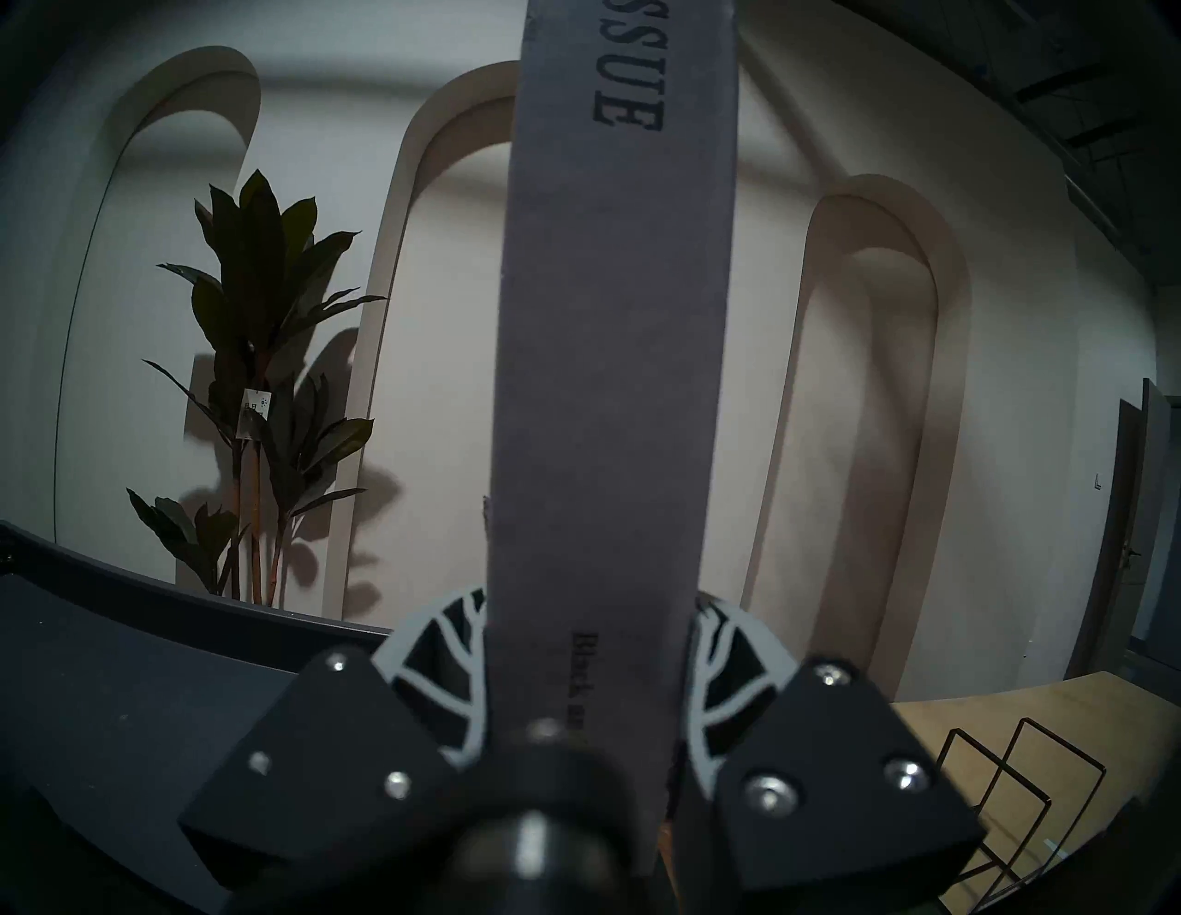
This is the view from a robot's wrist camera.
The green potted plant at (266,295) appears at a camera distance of 96 cm.
